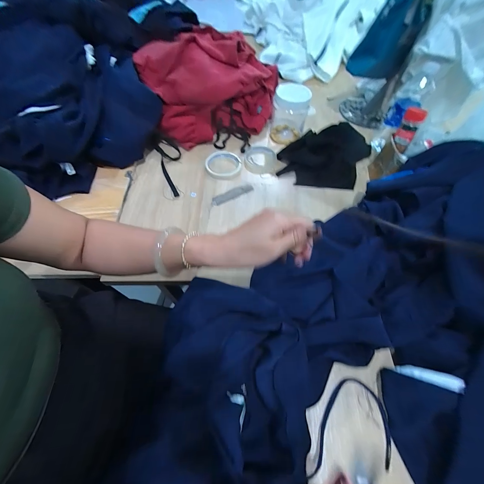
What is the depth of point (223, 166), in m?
0.589
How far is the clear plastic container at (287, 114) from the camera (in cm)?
64.0
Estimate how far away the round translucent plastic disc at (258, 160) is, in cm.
62.7
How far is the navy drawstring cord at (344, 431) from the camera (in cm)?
30.7
